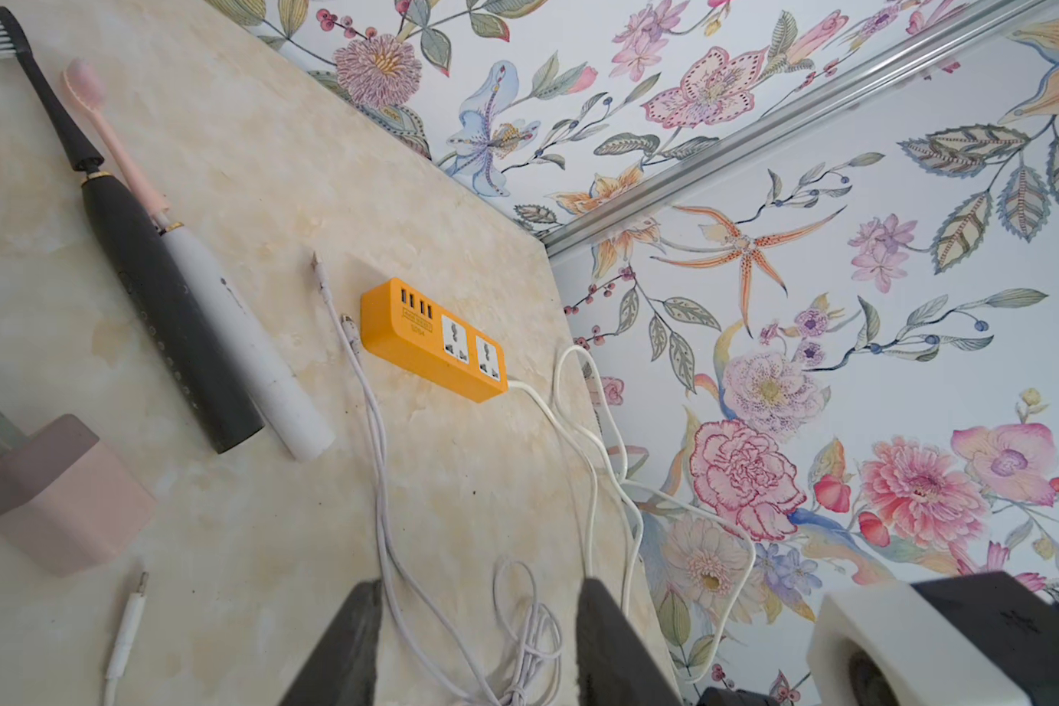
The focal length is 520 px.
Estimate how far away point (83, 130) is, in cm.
26.0
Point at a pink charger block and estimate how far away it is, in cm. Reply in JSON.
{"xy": [57, 491], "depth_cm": 16.6}
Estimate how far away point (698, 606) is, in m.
0.72
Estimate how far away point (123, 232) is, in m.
0.24
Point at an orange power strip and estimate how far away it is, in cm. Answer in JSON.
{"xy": [414, 335], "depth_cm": 38.8}
